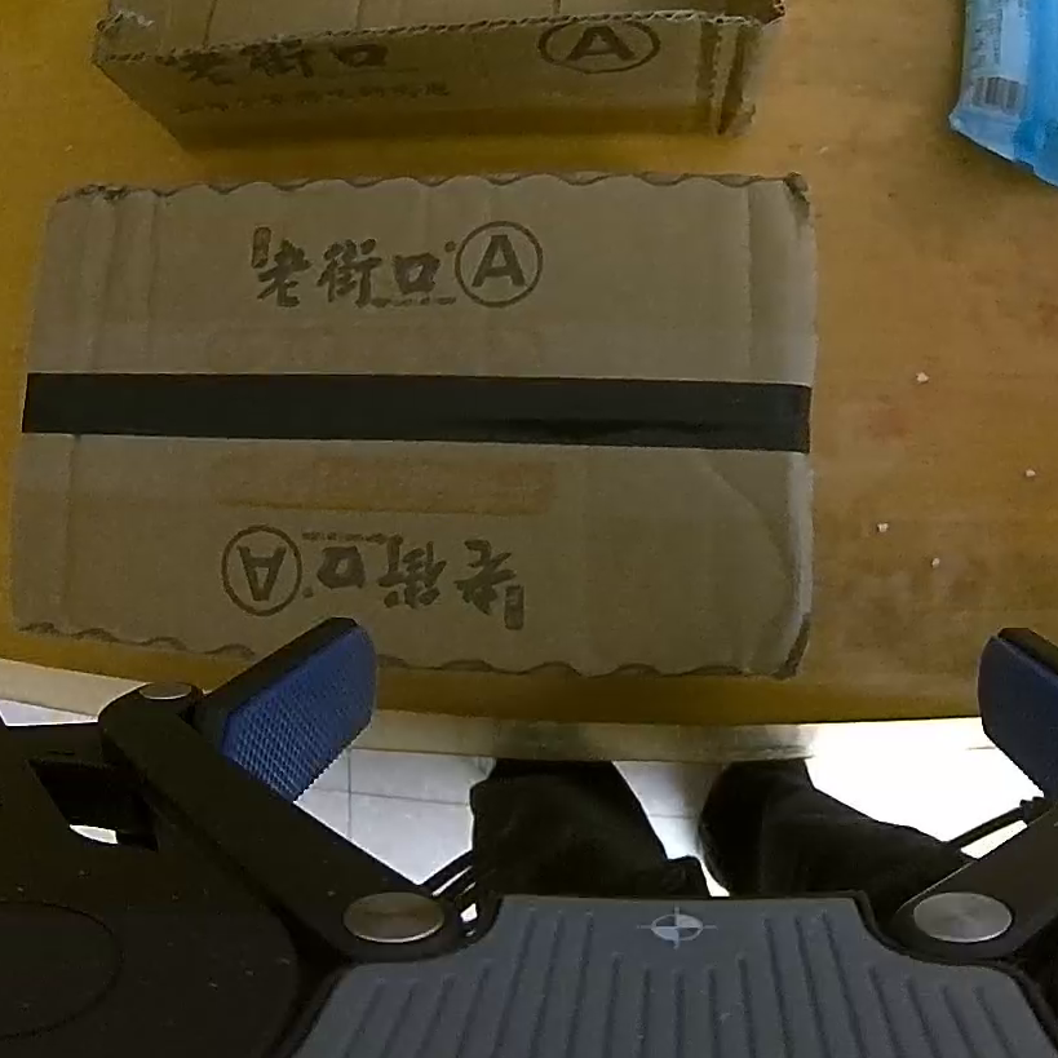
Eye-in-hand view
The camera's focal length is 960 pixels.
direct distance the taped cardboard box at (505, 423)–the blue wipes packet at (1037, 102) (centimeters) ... 23
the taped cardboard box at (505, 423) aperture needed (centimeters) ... 12
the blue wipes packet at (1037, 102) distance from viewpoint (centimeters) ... 32
